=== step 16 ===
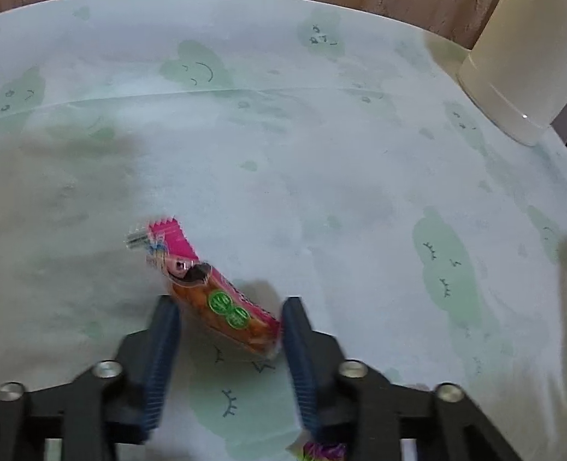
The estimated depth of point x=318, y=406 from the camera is 0.073 metres.
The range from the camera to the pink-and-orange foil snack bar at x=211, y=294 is 0.110 metres.
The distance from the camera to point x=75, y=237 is 0.124 metres.
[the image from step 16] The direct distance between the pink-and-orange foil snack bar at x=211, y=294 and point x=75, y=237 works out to 0.069 metres.
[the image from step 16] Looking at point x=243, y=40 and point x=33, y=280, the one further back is point x=243, y=40.
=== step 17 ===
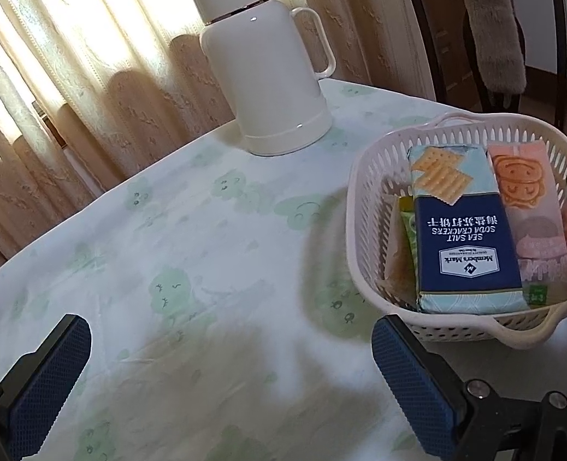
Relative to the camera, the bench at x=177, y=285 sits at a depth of 0.299 metres.
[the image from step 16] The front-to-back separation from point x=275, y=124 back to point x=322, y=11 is 0.066 metres.
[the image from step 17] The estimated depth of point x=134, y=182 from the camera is 0.465 metres.
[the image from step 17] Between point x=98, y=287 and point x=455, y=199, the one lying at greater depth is point x=98, y=287.
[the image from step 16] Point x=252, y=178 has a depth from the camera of 0.164 metres.
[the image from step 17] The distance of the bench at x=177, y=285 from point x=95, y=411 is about 0.139 metres.
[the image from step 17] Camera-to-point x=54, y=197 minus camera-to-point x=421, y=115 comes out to 0.389 metres.
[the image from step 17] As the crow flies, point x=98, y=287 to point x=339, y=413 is 0.294 metres.
